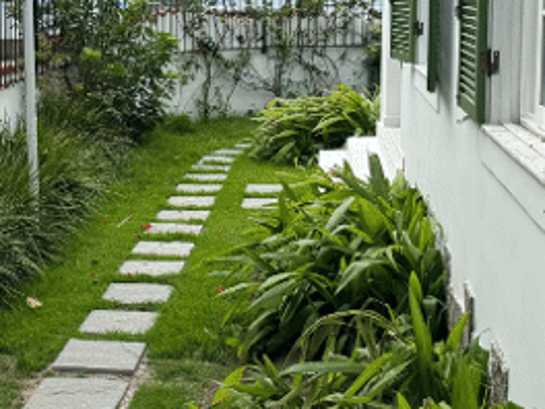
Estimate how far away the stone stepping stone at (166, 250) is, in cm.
712.7
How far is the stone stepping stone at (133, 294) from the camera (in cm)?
612.9
